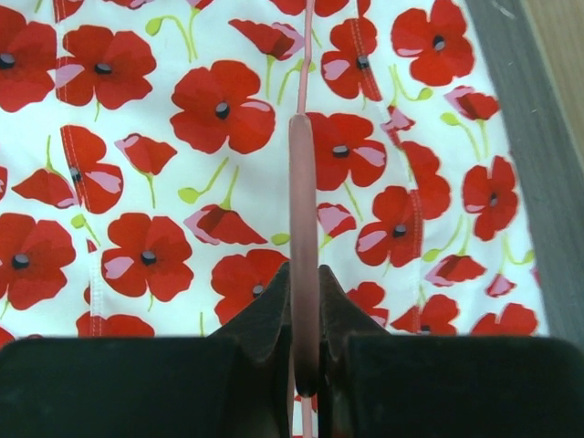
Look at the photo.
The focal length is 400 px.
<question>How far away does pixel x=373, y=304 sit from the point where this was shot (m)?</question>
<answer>0.274m</answer>
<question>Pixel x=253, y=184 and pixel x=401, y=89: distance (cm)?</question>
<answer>12.6cm</answer>
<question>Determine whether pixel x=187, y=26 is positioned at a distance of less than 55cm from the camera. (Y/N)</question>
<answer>Y</answer>
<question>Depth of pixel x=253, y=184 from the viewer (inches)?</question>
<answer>9.7in</answer>
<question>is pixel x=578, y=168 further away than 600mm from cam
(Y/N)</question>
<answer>N</answer>
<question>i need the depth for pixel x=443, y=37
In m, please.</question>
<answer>0.281m</answer>
